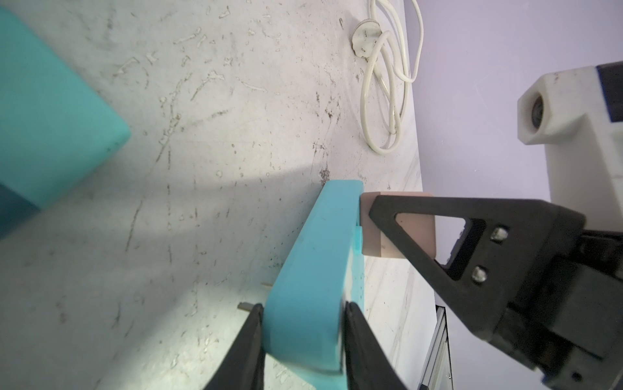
<question>Range to the point at [423, 29]? Give it in millimeters. No need to be exact. Digits only.</question>
<answer>482</answer>
<question>Please verify whether the lens is less than 200 millimeters from the point at [455, 305]. Return a boolean.</question>
<answer>true</answer>
<question>Estimate the distance that separates the point at [159, 291] and the point at [315, 58]. Give it in millimeters. No need to be exact. Digits only.</question>
<answer>202</answer>
